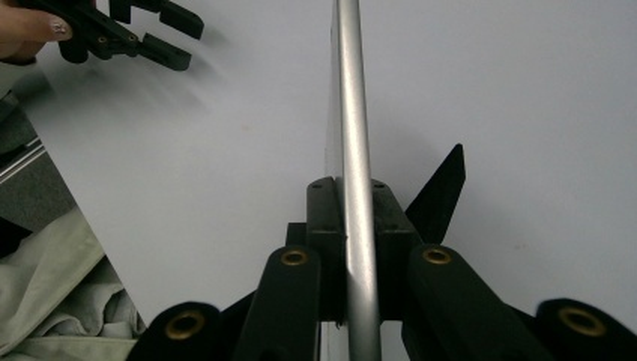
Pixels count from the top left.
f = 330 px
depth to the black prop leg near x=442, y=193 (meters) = 0.226
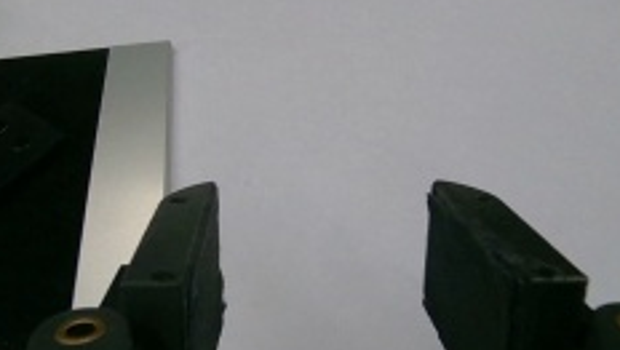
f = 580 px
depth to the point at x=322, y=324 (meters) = 0.183
